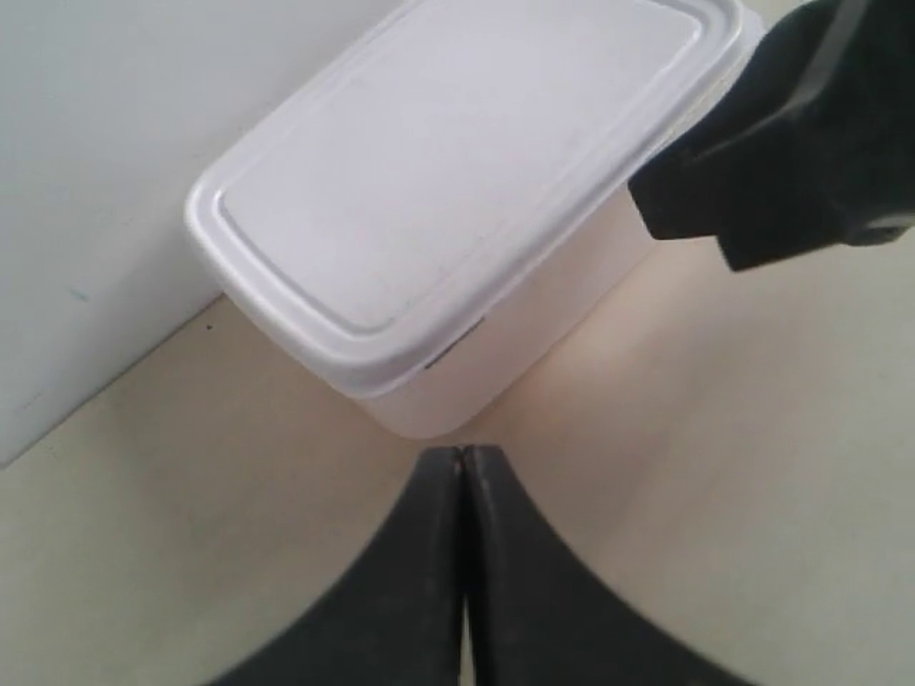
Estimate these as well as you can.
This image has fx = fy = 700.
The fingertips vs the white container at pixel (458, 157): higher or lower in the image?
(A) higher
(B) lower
(B)
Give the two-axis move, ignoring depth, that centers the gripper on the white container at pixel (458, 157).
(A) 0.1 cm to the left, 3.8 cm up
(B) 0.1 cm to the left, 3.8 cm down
(A)
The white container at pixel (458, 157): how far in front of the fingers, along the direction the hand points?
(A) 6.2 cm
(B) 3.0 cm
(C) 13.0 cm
(C)
